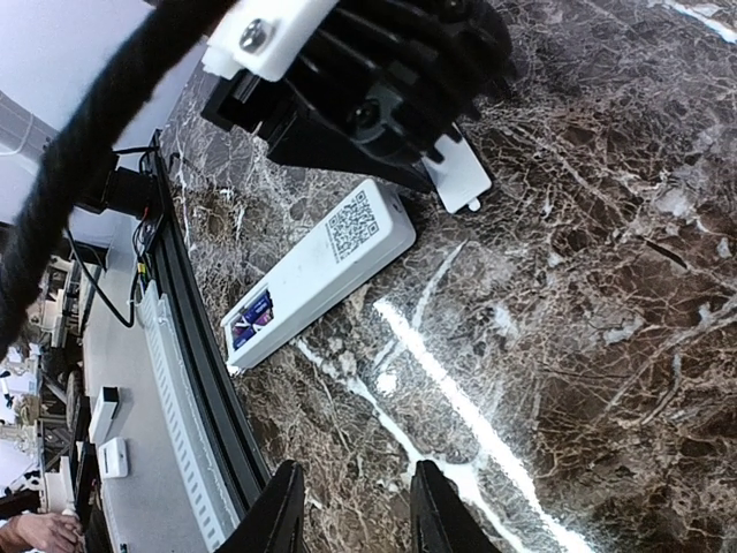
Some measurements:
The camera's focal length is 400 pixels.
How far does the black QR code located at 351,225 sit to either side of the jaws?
Left 0.4 cm.

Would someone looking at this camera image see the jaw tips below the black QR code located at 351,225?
Yes.

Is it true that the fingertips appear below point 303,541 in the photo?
No.

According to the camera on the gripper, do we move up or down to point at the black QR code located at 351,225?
Up.

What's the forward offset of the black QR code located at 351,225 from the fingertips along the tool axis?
11.5 cm.

